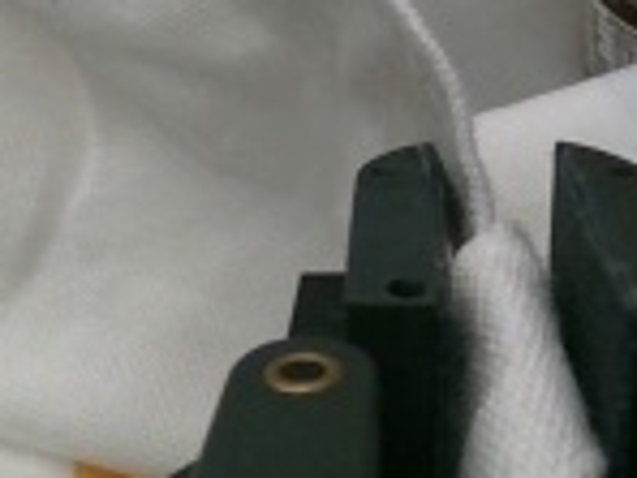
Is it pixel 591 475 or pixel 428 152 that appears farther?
pixel 428 152

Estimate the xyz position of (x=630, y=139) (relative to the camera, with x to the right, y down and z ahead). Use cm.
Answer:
(4.5, -1.4, 13.1)

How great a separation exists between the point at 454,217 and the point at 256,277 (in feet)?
0.183

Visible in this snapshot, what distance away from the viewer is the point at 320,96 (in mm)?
124

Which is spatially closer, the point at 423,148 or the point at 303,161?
the point at 423,148

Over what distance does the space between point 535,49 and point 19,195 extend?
13.3cm

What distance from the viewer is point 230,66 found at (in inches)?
5.08

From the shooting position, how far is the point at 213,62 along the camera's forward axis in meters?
0.130

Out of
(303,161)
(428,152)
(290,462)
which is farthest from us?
(303,161)

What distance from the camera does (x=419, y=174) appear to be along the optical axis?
0.318 feet

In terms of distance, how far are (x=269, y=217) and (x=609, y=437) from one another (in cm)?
7.9

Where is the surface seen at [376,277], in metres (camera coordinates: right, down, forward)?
(0.005, 0.003, 0.080)

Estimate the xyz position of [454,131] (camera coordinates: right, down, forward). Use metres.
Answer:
(0.014, -0.011, 0.097)

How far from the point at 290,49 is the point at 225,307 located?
0.047 m

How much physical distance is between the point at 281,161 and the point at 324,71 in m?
0.025

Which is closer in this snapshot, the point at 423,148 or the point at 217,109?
the point at 423,148

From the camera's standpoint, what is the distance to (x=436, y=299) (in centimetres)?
7.6

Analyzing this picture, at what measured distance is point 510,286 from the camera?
0.090 m

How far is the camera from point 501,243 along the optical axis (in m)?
0.094

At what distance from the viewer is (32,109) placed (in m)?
0.158

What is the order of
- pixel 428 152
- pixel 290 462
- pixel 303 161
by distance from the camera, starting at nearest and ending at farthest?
pixel 290 462 → pixel 428 152 → pixel 303 161

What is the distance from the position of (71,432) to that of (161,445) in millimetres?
15

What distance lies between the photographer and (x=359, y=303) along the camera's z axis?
0.249 ft
